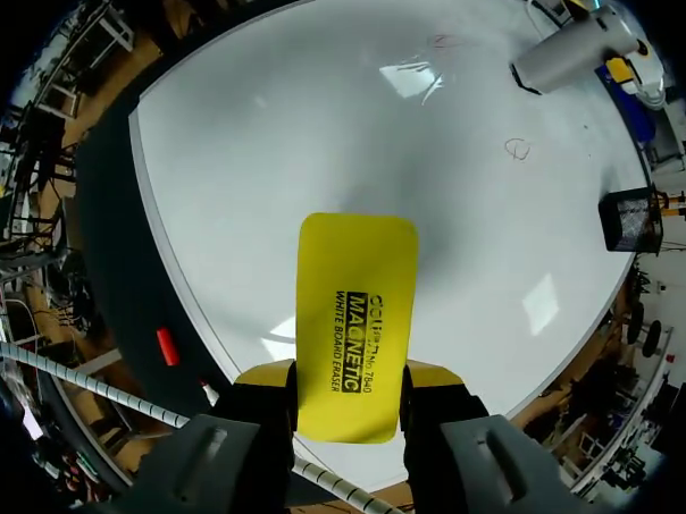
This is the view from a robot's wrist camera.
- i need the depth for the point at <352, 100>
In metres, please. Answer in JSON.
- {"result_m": 0.176}
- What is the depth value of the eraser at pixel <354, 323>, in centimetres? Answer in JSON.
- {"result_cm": 8.7}
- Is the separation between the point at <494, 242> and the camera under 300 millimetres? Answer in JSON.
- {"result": true}
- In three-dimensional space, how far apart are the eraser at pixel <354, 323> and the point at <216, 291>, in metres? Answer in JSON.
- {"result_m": 0.145}
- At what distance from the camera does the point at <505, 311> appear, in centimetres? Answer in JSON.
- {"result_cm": 18.0}
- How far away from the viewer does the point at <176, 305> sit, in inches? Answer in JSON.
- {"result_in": 7.2}
